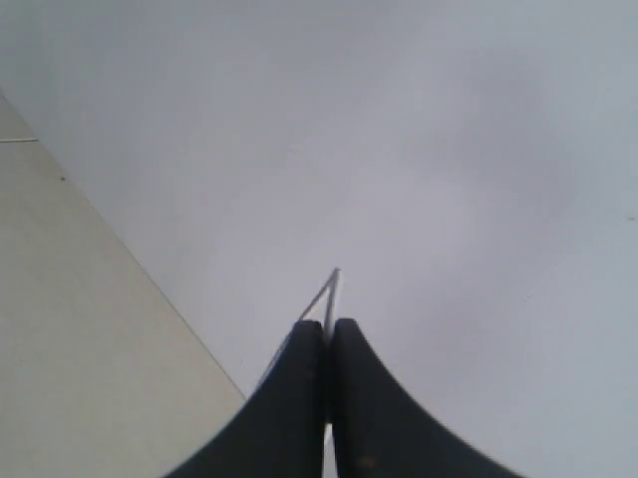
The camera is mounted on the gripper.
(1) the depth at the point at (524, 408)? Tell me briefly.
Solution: Roughly 471 millimetres.
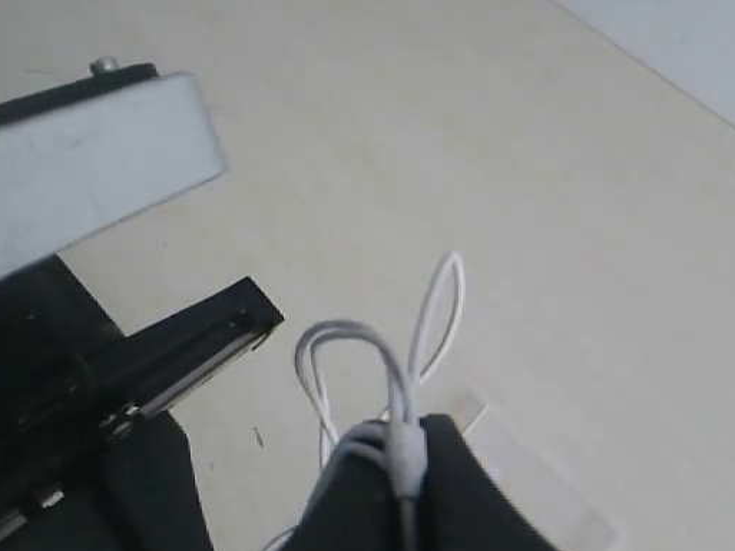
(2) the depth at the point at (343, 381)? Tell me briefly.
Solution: Roughly 482 millimetres.
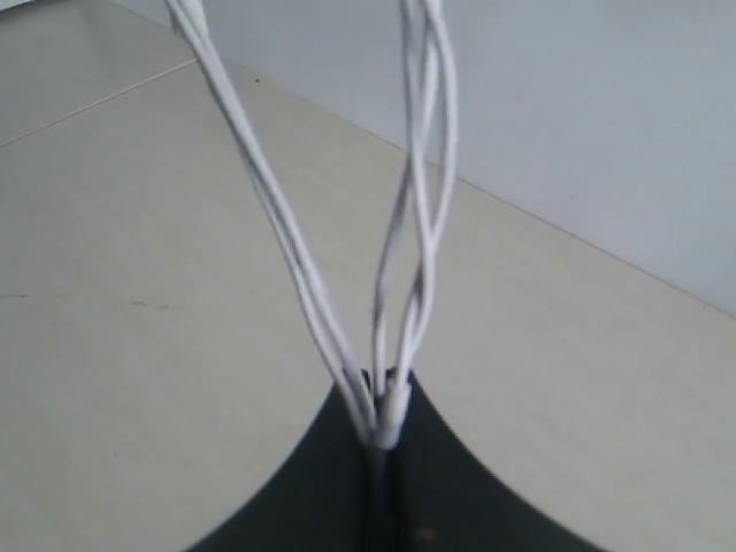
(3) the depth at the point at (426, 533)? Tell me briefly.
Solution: Roughly 63 millimetres.
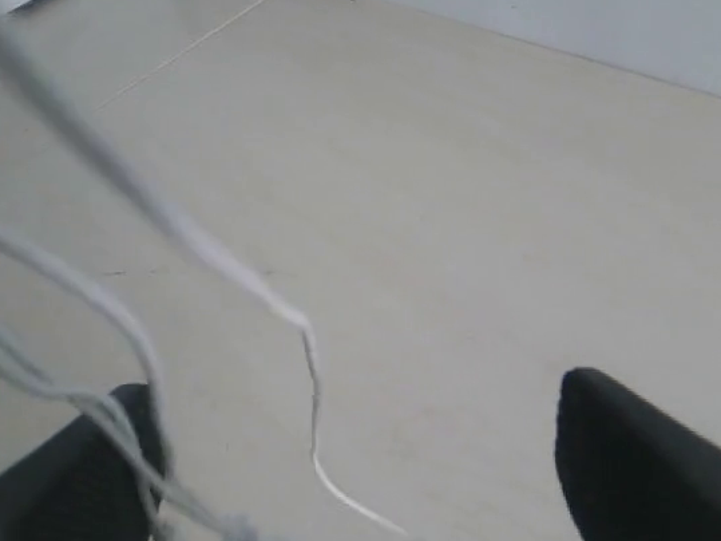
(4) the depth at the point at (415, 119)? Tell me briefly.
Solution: Roughly 598 millimetres.
